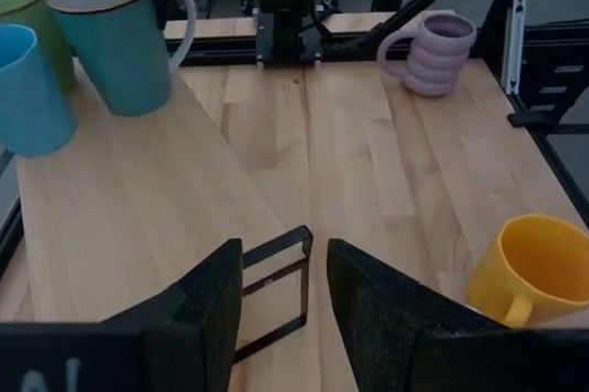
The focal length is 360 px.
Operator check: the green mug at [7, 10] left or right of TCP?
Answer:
left
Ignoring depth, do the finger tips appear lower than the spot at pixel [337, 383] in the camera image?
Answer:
nope
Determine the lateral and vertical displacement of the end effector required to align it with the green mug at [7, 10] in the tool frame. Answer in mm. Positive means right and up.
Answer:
[-256, 107]
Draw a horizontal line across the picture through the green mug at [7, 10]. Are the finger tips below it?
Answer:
yep
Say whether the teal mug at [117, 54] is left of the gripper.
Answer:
yep
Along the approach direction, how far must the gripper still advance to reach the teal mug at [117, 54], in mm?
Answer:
259
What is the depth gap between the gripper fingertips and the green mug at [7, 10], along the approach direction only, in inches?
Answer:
11.4
